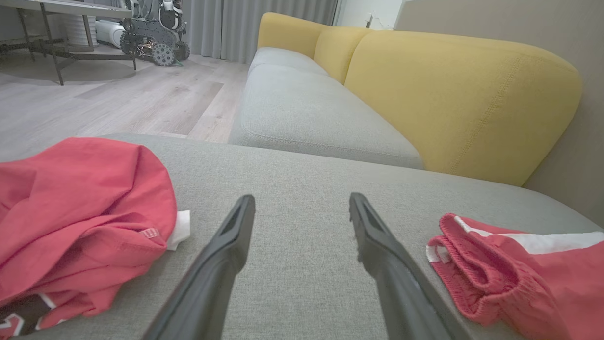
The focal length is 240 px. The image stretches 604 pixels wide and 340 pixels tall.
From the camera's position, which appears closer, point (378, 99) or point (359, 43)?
point (378, 99)

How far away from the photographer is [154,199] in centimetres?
20.4

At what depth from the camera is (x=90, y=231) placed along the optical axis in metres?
0.147

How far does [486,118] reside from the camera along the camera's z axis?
61.2cm

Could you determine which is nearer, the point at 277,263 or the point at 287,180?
the point at 277,263

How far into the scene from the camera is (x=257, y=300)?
7.59 inches

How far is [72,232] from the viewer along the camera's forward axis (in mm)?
144

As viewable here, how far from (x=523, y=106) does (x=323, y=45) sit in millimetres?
1963

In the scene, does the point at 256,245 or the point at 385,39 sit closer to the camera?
the point at 256,245

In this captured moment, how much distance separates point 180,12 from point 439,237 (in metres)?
2.977

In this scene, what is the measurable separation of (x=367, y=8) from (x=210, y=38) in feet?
6.755

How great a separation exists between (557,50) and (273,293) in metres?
1.072

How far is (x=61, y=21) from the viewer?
221.7cm

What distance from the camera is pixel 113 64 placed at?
2049 mm

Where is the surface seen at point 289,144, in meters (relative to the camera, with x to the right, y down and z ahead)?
(-0.031, -0.064, 0.610)

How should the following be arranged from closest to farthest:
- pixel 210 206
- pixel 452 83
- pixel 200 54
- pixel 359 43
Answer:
1. pixel 210 206
2. pixel 452 83
3. pixel 359 43
4. pixel 200 54

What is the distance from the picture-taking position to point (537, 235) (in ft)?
1.018

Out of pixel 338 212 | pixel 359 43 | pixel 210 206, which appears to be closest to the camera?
pixel 210 206

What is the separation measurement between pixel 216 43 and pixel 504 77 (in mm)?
3409

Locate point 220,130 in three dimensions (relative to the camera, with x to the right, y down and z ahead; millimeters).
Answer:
(-459, -222, 1350)

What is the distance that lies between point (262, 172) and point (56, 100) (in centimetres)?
160.6

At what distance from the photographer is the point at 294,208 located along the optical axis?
29.9 cm

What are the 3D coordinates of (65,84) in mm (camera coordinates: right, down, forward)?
(-1493, -546, 1455)
